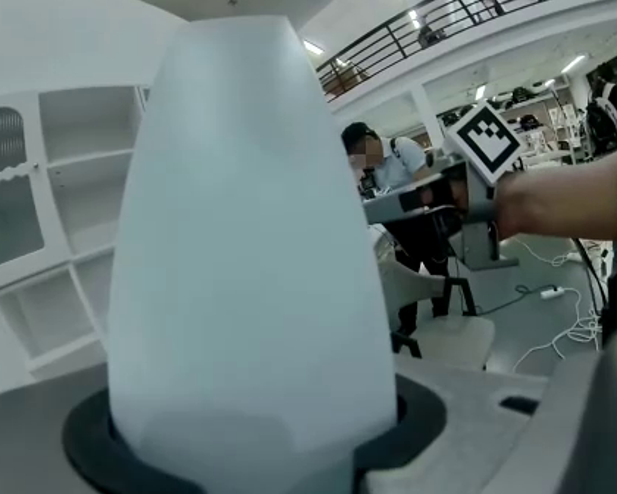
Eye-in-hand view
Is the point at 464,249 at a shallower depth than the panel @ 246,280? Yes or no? no
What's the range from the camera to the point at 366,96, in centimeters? 349.2 centimeters
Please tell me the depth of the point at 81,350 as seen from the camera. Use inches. 17.0 inches
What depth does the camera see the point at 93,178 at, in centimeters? 59.8 centimeters
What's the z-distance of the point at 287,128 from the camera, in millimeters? 81 millimeters
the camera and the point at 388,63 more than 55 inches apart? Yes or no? yes
